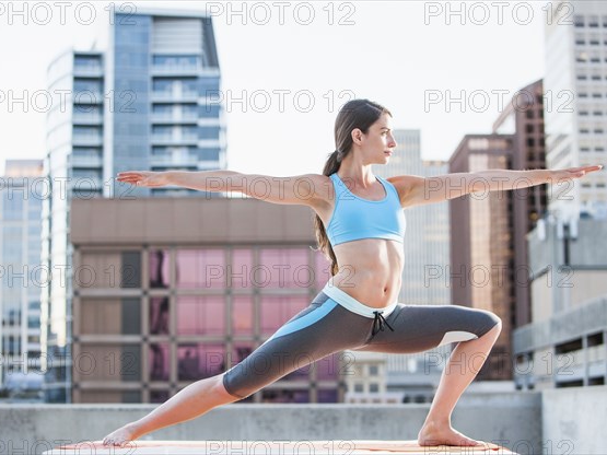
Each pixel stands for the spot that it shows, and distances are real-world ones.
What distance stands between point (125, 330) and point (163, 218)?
5.85 meters

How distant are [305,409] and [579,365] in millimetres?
52651

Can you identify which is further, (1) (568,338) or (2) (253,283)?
(1) (568,338)

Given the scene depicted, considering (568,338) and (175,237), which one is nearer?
(175,237)

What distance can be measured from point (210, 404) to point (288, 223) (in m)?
46.9

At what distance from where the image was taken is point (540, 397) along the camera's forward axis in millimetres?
10871

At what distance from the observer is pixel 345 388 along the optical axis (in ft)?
165

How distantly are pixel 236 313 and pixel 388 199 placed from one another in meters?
46.4

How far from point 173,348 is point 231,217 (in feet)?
22.9

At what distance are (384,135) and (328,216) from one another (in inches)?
19.9

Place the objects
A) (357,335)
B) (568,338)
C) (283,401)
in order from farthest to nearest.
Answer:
1. (568,338)
2. (283,401)
3. (357,335)

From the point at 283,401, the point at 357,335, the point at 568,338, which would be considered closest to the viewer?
the point at 357,335

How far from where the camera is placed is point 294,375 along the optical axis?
50.3 m

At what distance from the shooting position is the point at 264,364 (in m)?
5.17

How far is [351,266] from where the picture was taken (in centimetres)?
530

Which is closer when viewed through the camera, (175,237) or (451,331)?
(451,331)

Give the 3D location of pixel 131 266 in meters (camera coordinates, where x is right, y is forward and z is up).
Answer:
(-8.34, 52.82, -1.89)

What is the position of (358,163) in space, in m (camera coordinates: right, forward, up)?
(0.28, 5.54, 0.33)

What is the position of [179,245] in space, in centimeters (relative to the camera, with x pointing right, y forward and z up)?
(-607, 5340, -89)

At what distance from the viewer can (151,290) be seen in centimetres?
5210

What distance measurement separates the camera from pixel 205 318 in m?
51.9

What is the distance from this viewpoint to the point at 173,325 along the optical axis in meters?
51.7

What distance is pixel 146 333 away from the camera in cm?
5141
